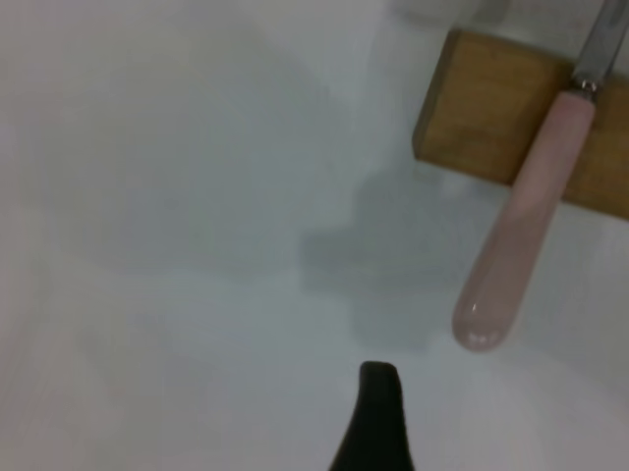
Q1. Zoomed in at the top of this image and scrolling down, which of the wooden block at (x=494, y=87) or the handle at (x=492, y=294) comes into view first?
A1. the wooden block

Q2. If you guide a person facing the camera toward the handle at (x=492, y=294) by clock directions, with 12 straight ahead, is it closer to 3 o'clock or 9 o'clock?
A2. 9 o'clock

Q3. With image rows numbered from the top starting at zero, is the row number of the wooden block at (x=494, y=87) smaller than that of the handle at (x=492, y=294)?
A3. yes

